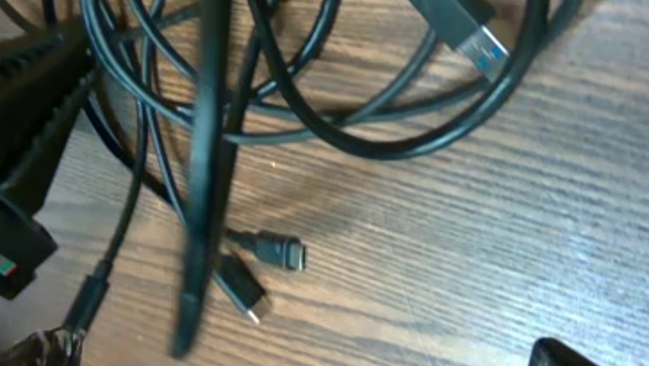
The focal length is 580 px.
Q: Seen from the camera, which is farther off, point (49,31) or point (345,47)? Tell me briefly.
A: Farther: point (49,31)
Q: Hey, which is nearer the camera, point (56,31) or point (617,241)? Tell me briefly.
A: It looks like point (617,241) is nearer.
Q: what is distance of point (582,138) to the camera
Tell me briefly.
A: The camera is 15.6cm from point (582,138).
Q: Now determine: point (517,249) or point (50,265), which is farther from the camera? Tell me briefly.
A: Point (50,265).
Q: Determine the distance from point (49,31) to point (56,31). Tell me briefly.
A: ~0.3cm
